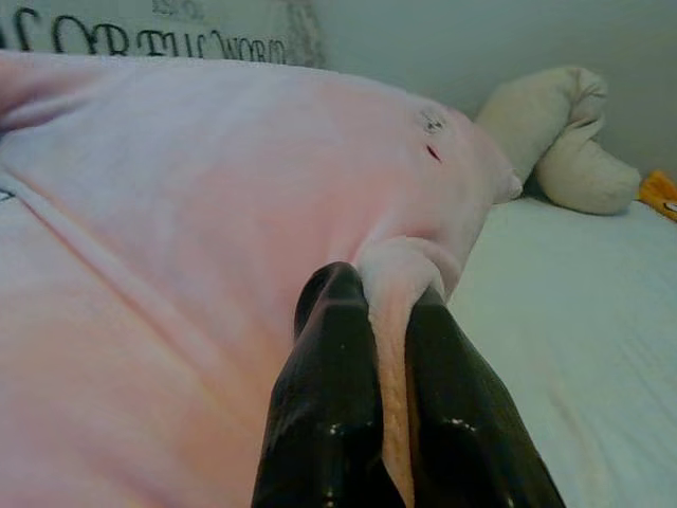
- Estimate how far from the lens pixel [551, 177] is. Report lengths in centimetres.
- 92.7 cm
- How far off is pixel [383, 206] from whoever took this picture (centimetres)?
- 12.9 cm
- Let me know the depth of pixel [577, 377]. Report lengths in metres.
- 0.438 m
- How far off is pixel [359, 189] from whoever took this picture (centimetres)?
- 13.6 cm
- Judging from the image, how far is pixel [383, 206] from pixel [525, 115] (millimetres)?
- 909 mm
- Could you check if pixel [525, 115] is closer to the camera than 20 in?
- no
